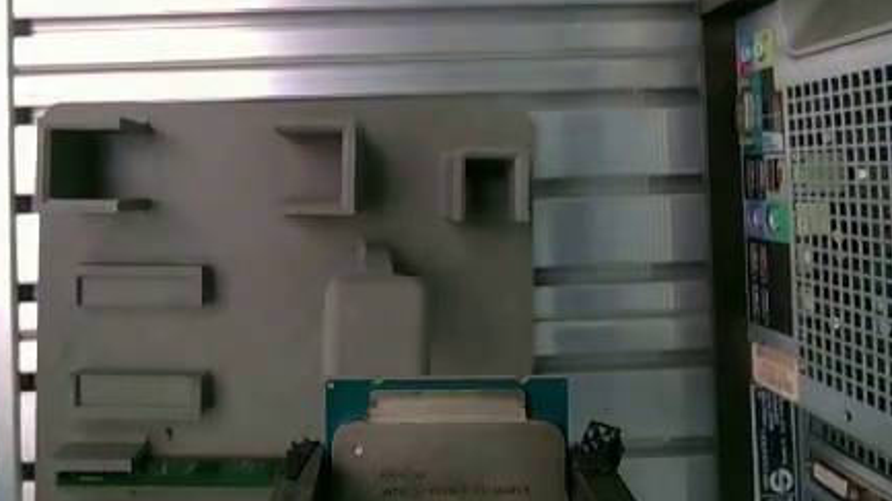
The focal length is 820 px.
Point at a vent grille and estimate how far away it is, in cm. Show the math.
Position in the image: (864, 159)
Opposite edges: (860, 70), (877, 408)
Span in pixels = sqrt((877 - 860)^2 + (408 - 70)^2) = 338 px
True span ≈ 11.0 cm
Depth = focal length * true span / span in pixels = 820 * 11.0 / 338 = 26.7 cm
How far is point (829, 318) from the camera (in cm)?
28.9
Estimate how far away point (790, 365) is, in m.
0.32
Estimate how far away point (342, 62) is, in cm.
37.1
